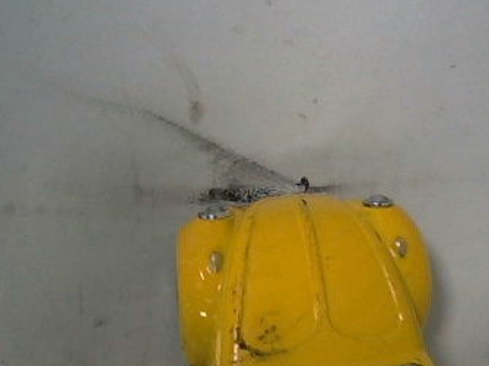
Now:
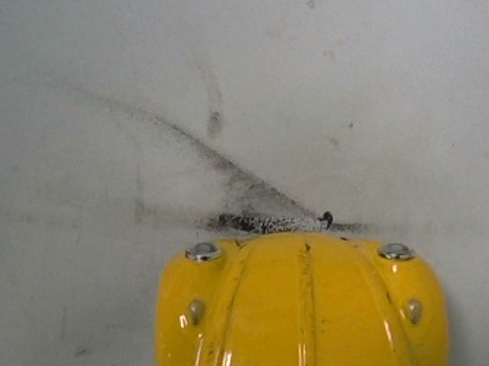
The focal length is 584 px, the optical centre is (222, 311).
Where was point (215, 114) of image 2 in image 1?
[195, 103]
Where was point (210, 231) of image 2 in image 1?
[202, 204]
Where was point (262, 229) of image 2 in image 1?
[247, 198]
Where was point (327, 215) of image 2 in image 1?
[304, 180]
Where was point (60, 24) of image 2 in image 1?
[51, 41]
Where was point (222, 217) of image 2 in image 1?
[211, 192]
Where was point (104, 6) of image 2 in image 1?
[88, 22]
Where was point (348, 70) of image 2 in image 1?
[307, 55]
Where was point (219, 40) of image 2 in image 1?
[191, 40]
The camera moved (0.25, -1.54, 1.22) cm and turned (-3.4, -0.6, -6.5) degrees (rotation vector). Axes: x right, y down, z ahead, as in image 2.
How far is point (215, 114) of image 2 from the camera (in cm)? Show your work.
Match in image 1: (195, 103)
Lens distortion: small
With the camera's turn undone = (195, 103) rotated by (3.4, 0.6, 6.5) degrees = (227, 62)
Shift in y = 62 - 114 = -52 px
Pixels from centre = 62 - 311 = -249 px
Depth = (focal length · move down - pixels from centre · move ahead) / shift = (584 · (-1.54) - (-249) · 1.22) / (-52) = (-899.36 - (-303.78)) / (-52) = -595.58 / (-52) = 11.5 cm
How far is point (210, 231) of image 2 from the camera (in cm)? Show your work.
Match in image 1: (202, 204)
Lens distortion: small
With the camera's turn undone = (202, 204) rotated by (3.4, 0.6, 6.5) degrees = (222, 167)
Shift in y = 167 - 231 = -64 px
Pixels from centre = 167 - 311 = -144 px
Depth = (focal length · move down - pixels from centre · move ahead) / shift = (584 · (-1.54) - (-144) · 1.22) / (-64) = (-899.36 - (-175.68)) / (-64) = -723.68 / (-64) = 11.3 cm
